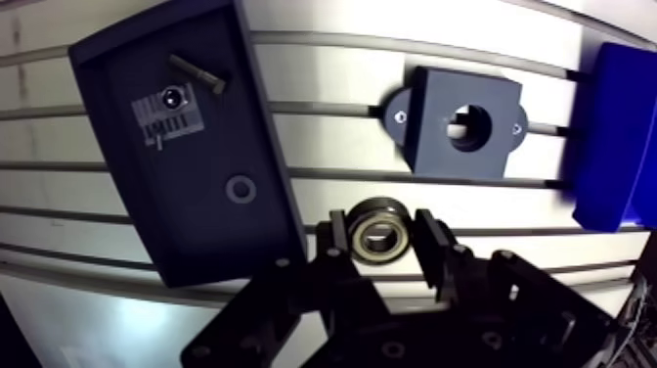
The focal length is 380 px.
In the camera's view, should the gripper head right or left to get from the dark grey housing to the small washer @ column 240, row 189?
left
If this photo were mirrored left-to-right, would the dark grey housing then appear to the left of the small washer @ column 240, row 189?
yes
